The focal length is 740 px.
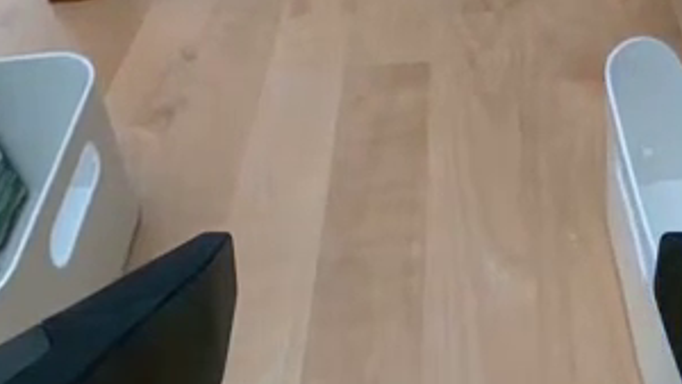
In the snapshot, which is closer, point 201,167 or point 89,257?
point 89,257

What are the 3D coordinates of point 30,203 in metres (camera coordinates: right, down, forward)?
(-0.153, 0.005, 0.373)

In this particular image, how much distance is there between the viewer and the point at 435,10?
44.1 cm

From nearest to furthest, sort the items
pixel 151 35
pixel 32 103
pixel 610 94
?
pixel 610 94, pixel 32 103, pixel 151 35

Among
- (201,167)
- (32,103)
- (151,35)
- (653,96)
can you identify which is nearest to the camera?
(653,96)

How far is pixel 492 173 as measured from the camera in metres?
0.35

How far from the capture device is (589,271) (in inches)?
11.99

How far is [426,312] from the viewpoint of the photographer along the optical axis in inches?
12.00

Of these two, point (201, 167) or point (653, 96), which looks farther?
point (201, 167)

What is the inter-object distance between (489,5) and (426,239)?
0.590 feet

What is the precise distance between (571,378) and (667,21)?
0.23m

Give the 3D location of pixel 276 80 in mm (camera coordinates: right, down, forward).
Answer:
(-36, -64, 419)

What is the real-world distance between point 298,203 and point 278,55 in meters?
0.12

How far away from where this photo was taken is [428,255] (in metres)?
0.32

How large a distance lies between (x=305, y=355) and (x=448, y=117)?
0.15 m

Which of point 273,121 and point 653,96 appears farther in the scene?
point 273,121

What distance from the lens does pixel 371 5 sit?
453 mm

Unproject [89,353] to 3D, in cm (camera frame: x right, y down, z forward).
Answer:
(-2.3, 1.5, 7.0)

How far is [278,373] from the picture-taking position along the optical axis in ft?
0.97

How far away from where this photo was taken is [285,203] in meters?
0.36

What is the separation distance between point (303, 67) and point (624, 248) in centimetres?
21.6

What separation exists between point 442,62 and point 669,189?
5.65 inches

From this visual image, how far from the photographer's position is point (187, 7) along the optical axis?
0.48 meters
